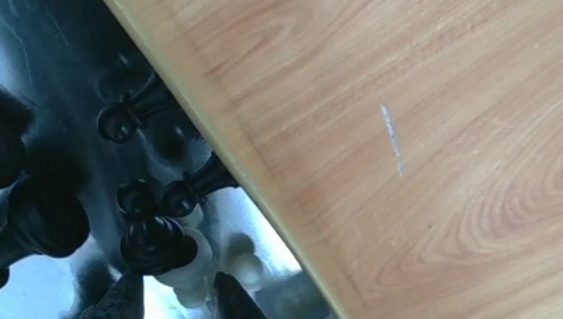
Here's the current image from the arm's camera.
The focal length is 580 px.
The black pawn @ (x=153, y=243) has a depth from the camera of 13.0 centimeters.
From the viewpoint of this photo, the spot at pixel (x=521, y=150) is 16.6 centimeters away.
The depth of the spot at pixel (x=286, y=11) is 12.6 centimeters.
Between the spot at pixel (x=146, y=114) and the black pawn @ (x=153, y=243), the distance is 3.2 centimeters.
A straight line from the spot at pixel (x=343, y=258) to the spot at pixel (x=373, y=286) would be 1.8 centimeters long.
